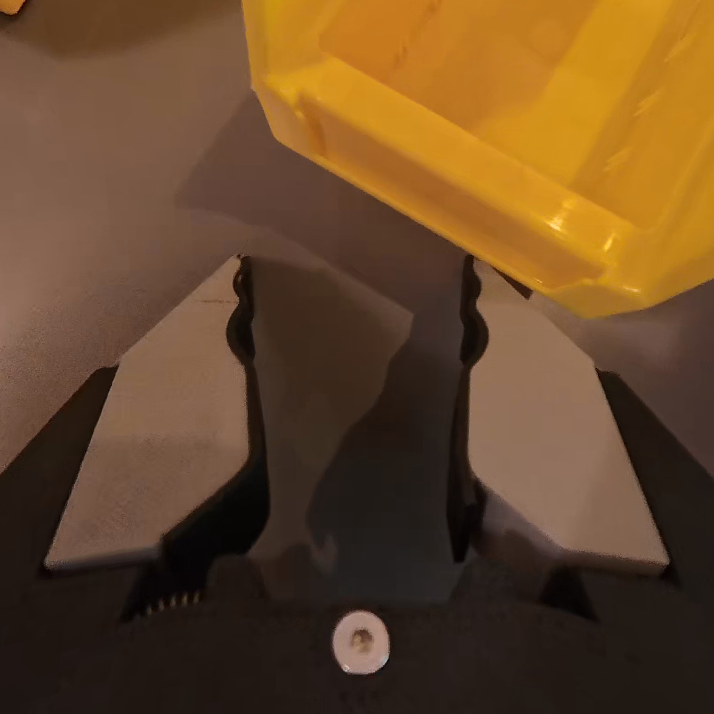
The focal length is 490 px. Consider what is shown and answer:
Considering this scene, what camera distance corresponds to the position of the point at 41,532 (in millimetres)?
66

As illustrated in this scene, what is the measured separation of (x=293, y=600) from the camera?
0.145 metres

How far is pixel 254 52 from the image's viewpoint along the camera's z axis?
9.6cm

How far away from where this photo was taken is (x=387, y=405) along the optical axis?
14.9cm

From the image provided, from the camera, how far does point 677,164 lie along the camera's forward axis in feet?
0.368

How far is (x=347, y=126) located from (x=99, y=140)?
99 millimetres

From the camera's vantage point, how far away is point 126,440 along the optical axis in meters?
0.078

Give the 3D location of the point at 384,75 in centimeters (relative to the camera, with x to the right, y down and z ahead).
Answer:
(0.9, -9.3, 15.0)

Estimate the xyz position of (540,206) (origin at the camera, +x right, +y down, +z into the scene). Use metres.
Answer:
(0.039, -0.032, 0.100)

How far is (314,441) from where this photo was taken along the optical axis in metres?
0.148

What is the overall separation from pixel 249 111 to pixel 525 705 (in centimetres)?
16.3

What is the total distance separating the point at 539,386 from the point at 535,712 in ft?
0.167

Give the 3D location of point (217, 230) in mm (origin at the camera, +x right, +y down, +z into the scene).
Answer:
(-44, -41, 152)

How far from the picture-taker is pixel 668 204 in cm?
10.7

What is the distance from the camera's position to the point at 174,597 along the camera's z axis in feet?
0.229
